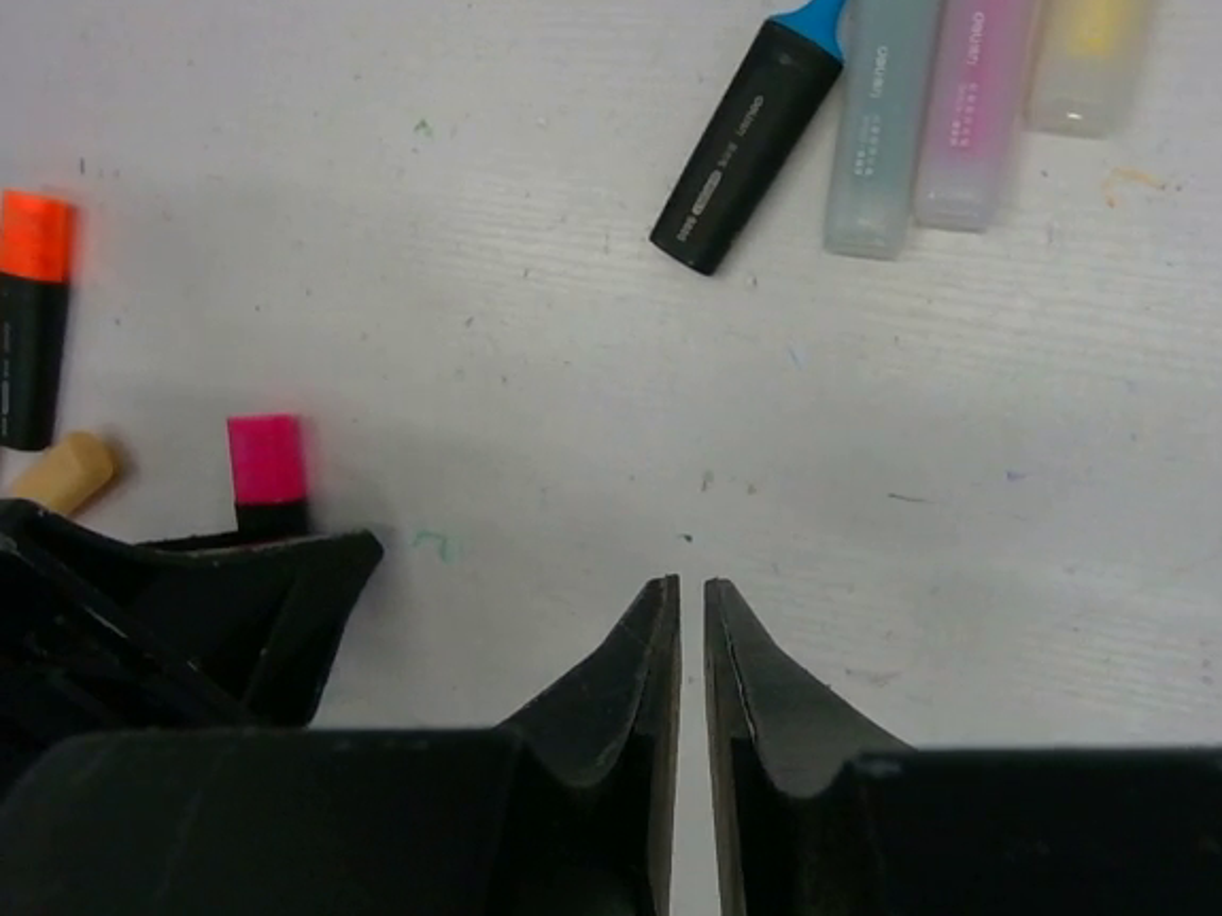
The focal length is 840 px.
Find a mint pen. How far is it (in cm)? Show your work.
Position in the image: (895, 11)
Opposite edges: (846, 90), (926, 100)
Span in the image = √((926 - 846)² + (100 - 90)²) = 81 px
Real span ≈ 2.3 cm
Distance = focal length × real span / span in the image = 840 × 2.3 / 81 = 23.9 cm
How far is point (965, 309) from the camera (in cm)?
24.7
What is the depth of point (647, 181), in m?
0.269
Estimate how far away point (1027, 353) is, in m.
0.243
